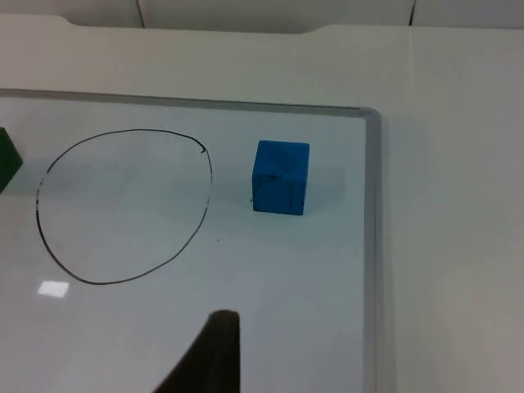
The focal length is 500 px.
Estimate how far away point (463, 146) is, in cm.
53.8
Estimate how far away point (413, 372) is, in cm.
37.6
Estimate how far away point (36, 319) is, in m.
0.416
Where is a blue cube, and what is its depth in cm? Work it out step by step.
Pixel: (280, 177)
Edge pixels: (277, 213), (282, 142)
Span in pixels = sqrt((282 - 277)^2 + (213 - 142)^2) = 71 px
Actual span ≈ 6.7 cm
Depth = focal length * actual span / span in pixels = 500 * 6.7 / 71 = 47.2 cm
